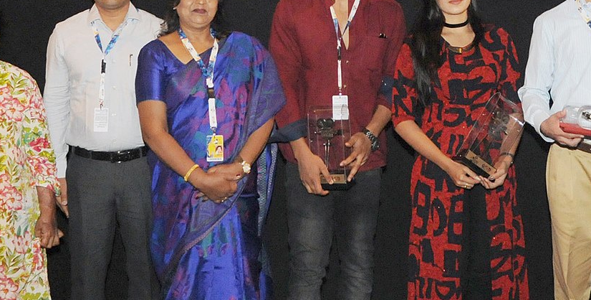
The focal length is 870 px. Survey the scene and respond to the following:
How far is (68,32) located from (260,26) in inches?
38.9

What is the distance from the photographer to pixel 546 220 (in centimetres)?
432

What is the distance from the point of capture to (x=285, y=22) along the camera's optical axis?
138 inches

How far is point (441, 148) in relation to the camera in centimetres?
332

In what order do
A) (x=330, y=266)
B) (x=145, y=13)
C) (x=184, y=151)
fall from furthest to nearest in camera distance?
(x=330, y=266) → (x=145, y=13) → (x=184, y=151)

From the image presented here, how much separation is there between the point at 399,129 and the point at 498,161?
0.39 metres

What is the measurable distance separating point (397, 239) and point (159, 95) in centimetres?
169

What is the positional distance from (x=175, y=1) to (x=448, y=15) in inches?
41.2

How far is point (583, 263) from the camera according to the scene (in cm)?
345

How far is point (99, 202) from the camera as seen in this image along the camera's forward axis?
3544 mm

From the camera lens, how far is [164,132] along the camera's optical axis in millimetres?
3088

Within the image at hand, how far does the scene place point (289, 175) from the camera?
347cm

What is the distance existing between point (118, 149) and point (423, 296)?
1.35 m

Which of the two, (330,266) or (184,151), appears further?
(330,266)

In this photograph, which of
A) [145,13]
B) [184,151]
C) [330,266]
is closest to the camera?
[184,151]

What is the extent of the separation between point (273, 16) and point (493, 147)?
1.22 m

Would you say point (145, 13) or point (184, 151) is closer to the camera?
point (184, 151)

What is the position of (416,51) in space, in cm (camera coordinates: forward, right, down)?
(330, 46, -38)

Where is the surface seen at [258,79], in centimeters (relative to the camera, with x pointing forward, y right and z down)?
(319, -14, -26)

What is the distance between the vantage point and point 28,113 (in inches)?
130

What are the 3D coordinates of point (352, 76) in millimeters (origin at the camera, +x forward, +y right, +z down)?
(3481, 231, -296)

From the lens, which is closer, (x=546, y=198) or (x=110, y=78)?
(x=110, y=78)

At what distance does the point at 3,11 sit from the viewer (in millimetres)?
4054
